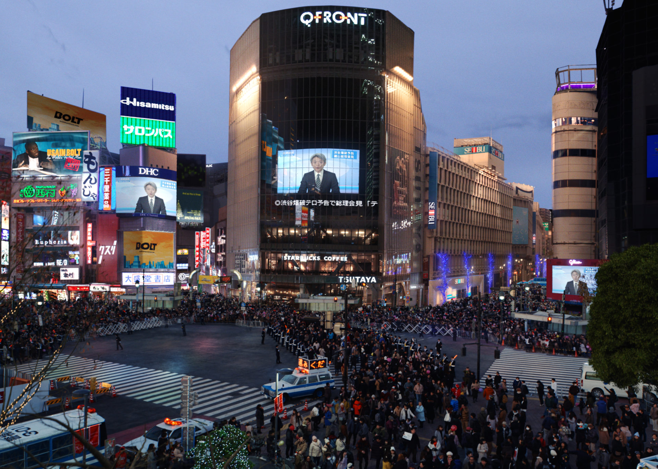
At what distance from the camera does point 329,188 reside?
7212cm

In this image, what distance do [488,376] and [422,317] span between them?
22.9m

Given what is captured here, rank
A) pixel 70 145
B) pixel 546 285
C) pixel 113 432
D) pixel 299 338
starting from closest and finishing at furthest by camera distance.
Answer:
pixel 113 432
pixel 299 338
pixel 546 285
pixel 70 145

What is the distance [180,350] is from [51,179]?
45.8m

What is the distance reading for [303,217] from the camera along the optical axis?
71375mm

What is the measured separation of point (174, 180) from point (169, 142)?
6.11 metres

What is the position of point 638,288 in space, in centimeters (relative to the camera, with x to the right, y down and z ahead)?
(1213, 214, 1898)

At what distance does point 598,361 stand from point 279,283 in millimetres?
57564

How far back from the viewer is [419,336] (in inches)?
1716

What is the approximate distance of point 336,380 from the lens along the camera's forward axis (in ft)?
91.6

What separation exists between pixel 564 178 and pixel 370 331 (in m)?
48.3

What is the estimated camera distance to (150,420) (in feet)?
68.5

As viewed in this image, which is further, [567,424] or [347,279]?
[347,279]

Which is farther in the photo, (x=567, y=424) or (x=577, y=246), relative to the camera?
(x=577, y=246)

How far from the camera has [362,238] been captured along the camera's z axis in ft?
240

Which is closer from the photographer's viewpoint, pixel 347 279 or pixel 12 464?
pixel 12 464

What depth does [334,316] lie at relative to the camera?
50.3 meters

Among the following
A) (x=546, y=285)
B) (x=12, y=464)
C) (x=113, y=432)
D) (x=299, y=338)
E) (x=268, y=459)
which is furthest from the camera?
(x=546, y=285)

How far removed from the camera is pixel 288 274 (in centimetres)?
7338

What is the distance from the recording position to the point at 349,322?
148 feet

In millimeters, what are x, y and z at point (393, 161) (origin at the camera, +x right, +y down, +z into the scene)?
(10094, -11399, 75250)

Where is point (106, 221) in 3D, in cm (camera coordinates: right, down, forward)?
(-3319, -200, 7231)

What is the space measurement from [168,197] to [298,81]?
26.6 metres
